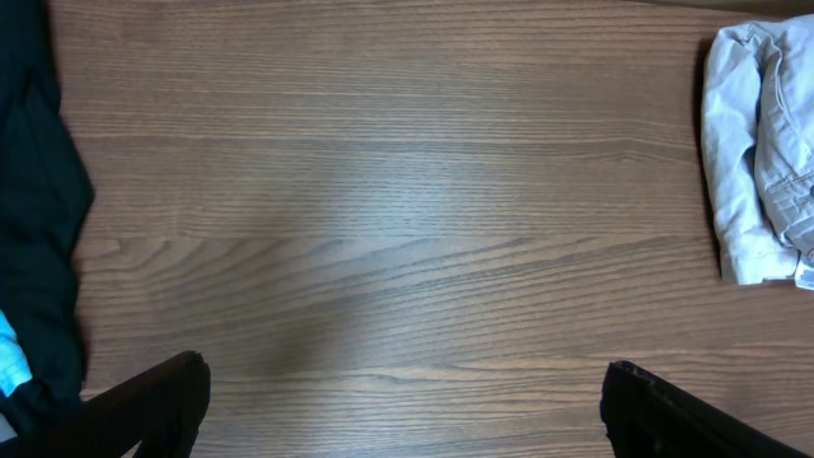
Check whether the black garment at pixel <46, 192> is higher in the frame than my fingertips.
Yes.
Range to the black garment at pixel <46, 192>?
That's 32.4 cm.
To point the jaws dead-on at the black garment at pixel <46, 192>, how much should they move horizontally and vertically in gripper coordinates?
It's 28.7 cm to the left and 4.4 cm down.
